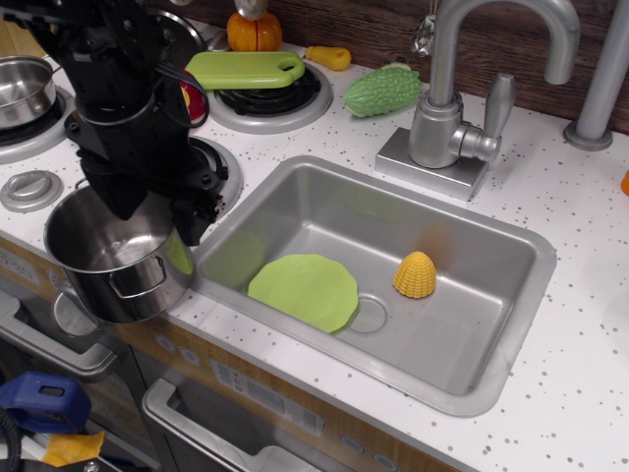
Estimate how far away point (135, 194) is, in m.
0.402
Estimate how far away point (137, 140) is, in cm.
31.2
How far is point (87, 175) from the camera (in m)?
0.363
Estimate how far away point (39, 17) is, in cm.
21.4
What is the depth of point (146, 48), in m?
0.284
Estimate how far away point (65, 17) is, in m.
0.225
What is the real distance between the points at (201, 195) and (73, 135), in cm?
8.4
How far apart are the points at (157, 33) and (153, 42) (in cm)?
0.6
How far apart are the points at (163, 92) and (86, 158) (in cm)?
7.6
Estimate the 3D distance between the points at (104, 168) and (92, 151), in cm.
1.2
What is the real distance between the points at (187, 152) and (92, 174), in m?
0.064
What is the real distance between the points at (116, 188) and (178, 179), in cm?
7.1
